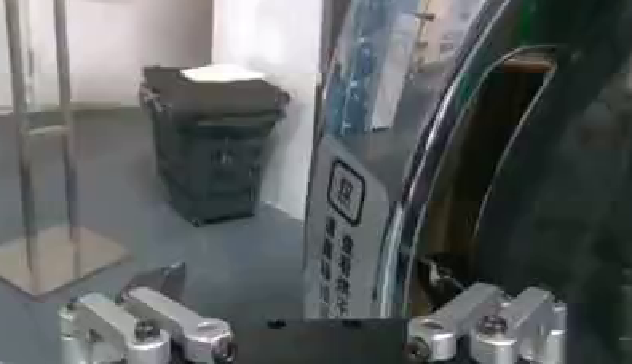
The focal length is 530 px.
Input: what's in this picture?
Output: A robot gripper's view of a room with a grey floor, a dark bin, a metal stand and a big glossy curved panel with a label on it.
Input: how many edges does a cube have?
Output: A cube has 12 edges.
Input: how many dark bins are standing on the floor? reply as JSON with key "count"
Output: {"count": 1}
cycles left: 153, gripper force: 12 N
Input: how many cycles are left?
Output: 153 cycles
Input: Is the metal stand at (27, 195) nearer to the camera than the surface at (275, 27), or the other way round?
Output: the metal stand at (27, 195)
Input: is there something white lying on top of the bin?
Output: yes, there is
